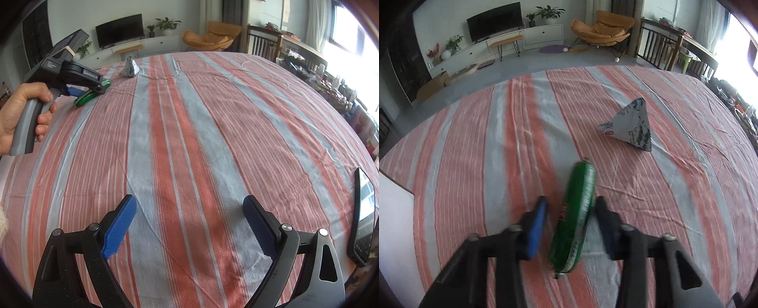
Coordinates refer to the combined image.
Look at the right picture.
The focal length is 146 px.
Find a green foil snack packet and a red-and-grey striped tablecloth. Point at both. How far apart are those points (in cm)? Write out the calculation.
Green foil snack packet: pixel (575, 218), depth ≈ 10.0 cm
Red-and-grey striped tablecloth: pixel (485, 142), depth ≈ 15.9 cm
Gap in the image plane ≈ 12.7 cm
Depth gap = 15.9 - 10.0 = 5.9 cm
Distance = sqrt(gap in the image plane^2 + depth gap^2) = sqrt(12.7^2 + 5.9^2) = 14.0 cm
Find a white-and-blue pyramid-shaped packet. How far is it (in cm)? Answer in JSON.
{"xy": [631, 125], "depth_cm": 13.8}
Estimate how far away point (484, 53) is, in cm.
144.2
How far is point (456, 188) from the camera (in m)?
0.13
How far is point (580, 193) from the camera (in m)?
0.11
